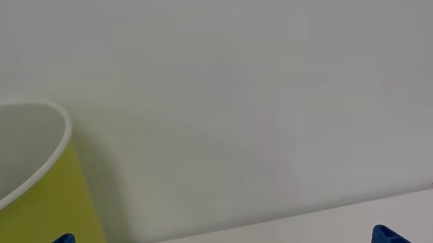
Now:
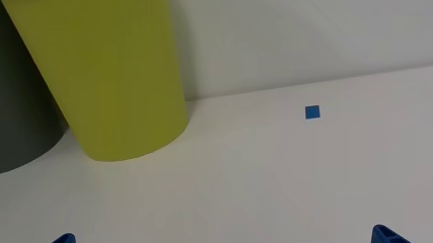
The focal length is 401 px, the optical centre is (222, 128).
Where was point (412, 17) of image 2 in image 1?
[387, 147]
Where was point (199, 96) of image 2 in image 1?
[134, 242]
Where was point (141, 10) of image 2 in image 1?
[47, 237]
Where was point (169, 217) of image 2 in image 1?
out of view
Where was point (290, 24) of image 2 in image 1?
[245, 162]
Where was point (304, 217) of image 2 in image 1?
out of view
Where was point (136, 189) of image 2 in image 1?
out of view
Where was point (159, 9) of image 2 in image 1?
[74, 213]
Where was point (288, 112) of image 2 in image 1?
out of view
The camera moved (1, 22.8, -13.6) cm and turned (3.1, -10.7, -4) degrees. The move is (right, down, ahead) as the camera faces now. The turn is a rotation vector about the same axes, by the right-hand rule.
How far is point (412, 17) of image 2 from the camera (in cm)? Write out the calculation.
In image 1: (387, 147)
Lens distortion: small
Without the rotation = (387, 147) rotated by (-3.1, 10.7, 4) degrees = (481, 188)
Parallax in y = 188 - 17 = 171 px
Pixels from centre = 188 - 128 = 60 px
Depth = (focal length * move down - pixels from centre * move ahead) / parallax = (401 * 22.8 - 60 * (-13.6)) / 171 = (9142.8 - (-816)) / 171 = 9958.8 / 171 = 58.2 cm
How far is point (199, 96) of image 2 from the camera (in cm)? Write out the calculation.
In image 1: (134, 242)
Lens distortion: small
Without the rotation = (134, 242) rotated by (-3.1, 10.7, 4) degrees = (201, 259)
Parallax in y = 259 - 96 = 163 px
Pixels from centre = 259 - 128 = 131 px
Depth = (focal length * move down - pixels from centre * move ahead) / parallax = (401 * 22.8 - 131 * (-13.6)) / 163 = (9142.8 - (-1781.6)) / 163 = 10924.4 / 163 = 67.0 cm
